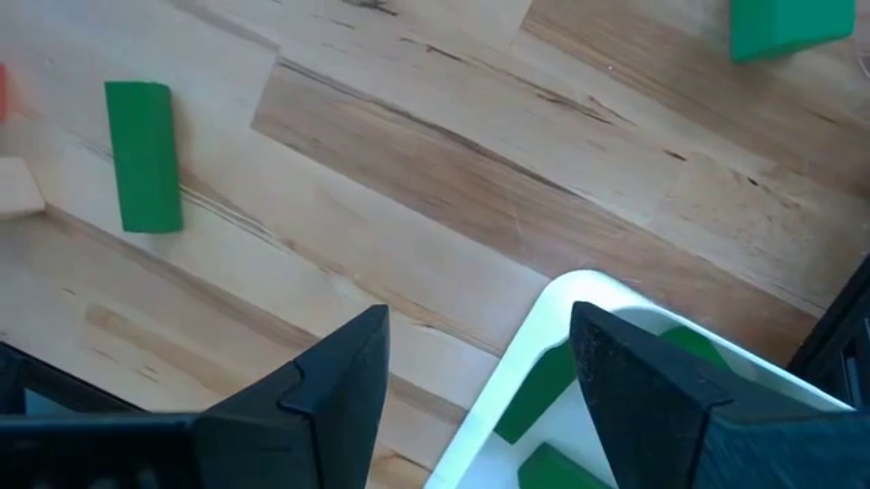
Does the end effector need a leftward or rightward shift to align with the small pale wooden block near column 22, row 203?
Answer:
left
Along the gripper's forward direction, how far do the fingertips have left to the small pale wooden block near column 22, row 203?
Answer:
roughly 13.0 centimetres
